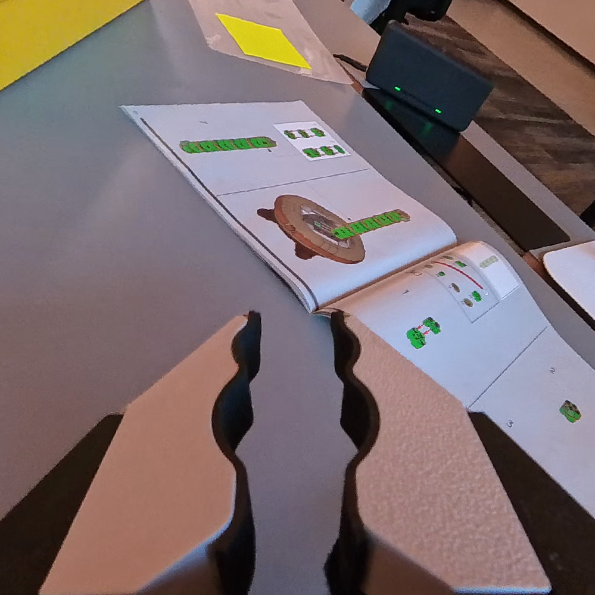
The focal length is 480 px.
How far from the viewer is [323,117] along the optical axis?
1.494 feet

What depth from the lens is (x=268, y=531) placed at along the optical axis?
17.3 cm

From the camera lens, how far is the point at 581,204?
2908 millimetres

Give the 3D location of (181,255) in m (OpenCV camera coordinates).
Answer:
(-0.062, -0.020, 0.261)

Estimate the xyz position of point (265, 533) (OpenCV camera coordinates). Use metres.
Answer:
(-0.012, 0.091, 0.172)

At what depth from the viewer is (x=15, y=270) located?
21.5 centimetres

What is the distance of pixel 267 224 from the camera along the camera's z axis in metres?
0.31

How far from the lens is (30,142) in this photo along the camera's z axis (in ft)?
0.92

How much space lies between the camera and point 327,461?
205mm

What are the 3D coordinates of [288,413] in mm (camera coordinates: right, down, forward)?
(-4, 55, 216)

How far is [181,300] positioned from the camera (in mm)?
239

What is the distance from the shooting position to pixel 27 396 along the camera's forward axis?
0.18 m
